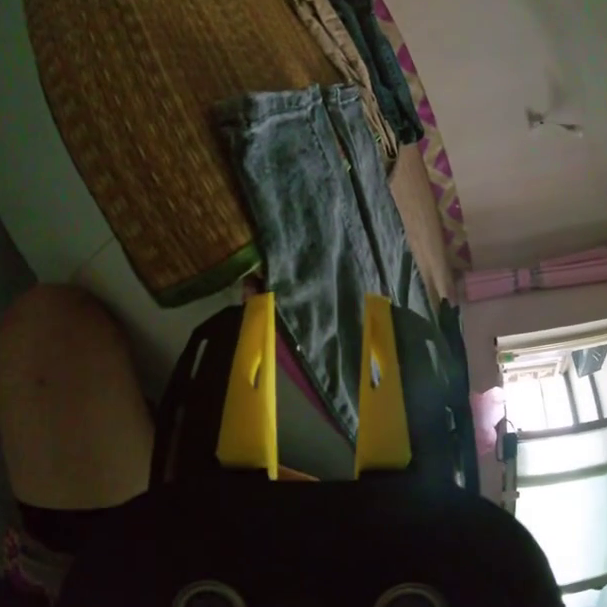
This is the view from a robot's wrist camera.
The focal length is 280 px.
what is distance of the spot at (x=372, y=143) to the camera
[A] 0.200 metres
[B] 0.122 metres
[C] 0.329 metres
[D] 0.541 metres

[D] 0.541 metres

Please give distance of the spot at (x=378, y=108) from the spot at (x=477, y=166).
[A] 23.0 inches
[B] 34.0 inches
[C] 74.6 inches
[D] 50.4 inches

[C] 74.6 inches

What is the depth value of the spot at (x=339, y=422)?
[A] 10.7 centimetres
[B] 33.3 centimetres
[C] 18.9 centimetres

[B] 33.3 centimetres

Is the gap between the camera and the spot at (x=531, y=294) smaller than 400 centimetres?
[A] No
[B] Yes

[B] Yes

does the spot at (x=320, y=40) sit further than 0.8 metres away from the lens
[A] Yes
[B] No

[B] No

